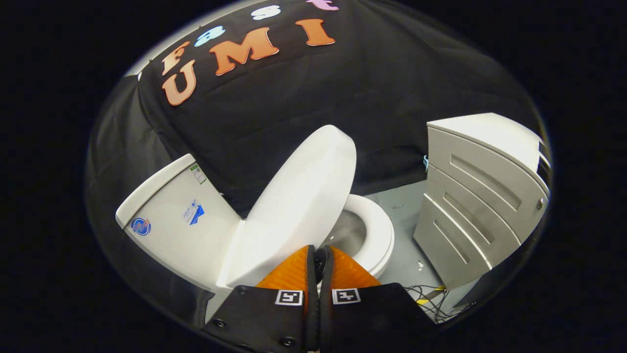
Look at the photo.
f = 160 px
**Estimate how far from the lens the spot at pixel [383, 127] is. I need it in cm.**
Along the camera's viewing axis, the spot at pixel [383, 127] is 91.3cm out.

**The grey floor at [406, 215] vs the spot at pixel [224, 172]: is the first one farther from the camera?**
no

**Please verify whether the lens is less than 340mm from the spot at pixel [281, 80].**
no

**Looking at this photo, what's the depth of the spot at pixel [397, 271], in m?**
The estimated depth of the spot at pixel [397, 271] from the camera is 0.524m.

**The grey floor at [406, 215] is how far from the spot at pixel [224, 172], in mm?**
A string stretched from the spot at pixel [224, 172] to the grey floor at [406, 215] would measure 1241mm.

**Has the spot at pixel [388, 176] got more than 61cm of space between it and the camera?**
yes

